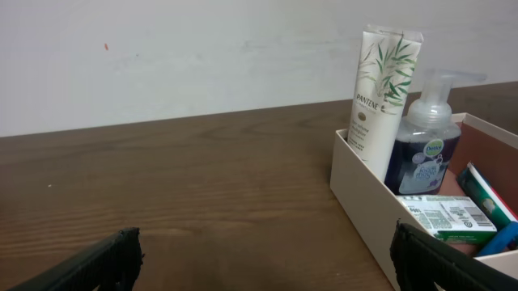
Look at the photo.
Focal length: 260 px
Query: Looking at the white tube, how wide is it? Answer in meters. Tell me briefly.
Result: Roughly 0.051 metres.
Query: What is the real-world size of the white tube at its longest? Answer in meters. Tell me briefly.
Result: It's about 0.128 metres long.
